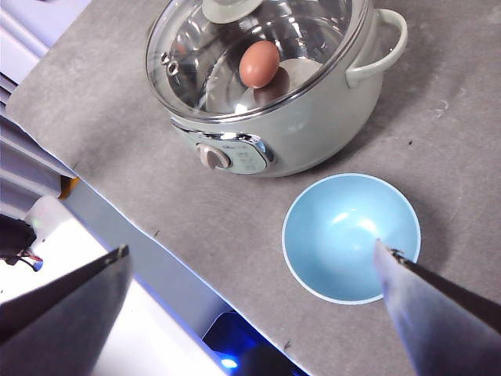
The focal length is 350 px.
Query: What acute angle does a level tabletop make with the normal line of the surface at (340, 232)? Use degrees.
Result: 79
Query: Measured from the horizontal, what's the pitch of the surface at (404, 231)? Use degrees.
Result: 63
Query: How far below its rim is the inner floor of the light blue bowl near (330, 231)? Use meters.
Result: 0.048
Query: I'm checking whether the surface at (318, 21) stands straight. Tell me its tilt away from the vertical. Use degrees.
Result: 21
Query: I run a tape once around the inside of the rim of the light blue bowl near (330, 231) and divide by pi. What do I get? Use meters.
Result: 0.112
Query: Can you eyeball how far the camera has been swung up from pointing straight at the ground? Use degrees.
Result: 33
